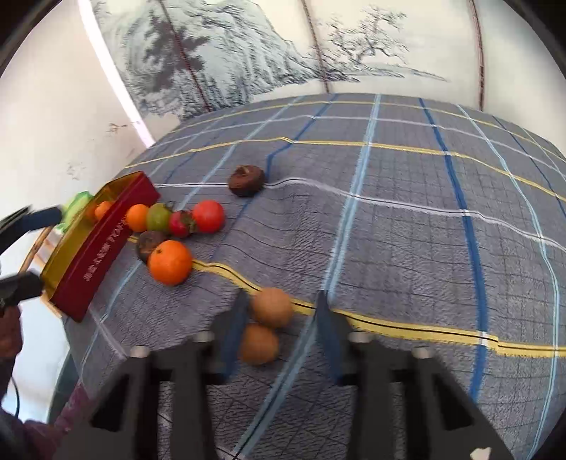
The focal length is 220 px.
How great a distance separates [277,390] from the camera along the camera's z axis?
0.101 m

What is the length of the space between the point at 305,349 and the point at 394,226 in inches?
4.39

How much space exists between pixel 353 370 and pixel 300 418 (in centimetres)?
5.8

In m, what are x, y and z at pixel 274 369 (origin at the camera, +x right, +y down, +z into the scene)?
(-0.004, 0.075, 0.110)

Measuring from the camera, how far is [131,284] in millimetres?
187

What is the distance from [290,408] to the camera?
93mm

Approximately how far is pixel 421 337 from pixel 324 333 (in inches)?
2.42

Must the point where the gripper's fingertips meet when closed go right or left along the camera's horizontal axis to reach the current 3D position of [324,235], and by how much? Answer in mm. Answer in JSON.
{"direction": "right", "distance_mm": 31}

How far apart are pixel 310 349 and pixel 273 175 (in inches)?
7.00

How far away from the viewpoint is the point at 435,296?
10.5 centimetres

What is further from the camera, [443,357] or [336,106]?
[336,106]

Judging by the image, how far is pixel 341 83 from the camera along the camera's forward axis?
0.529 m

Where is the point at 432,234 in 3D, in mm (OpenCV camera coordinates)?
(115, -5, 138)

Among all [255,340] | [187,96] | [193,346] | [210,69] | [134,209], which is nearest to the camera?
[193,346]

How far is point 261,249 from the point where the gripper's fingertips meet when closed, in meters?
0.049

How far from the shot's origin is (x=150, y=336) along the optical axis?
0.142 m

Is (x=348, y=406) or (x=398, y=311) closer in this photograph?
(x=348, y=406)

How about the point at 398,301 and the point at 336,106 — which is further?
the point at 336,106

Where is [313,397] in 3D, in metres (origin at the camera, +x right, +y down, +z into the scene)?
(0.017, 0.085, 0.095)

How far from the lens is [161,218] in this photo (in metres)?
0.202

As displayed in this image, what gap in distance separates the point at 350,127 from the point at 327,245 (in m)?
0.234

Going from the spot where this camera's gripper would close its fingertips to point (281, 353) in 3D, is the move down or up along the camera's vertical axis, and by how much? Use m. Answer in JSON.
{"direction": "down", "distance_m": 0.030}

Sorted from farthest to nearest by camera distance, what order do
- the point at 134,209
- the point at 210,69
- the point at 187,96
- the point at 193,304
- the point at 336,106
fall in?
the point at 187,96 > the point at 210,69 > the point at 336,106 > the point at 134,209 > the point at 193,304

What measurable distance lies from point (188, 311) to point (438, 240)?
19.7cm

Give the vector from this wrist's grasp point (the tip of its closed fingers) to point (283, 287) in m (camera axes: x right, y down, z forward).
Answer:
(0.000, -0.005, 0.013)

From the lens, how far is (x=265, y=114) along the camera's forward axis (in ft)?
1.451

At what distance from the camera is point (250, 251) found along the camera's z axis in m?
0.166
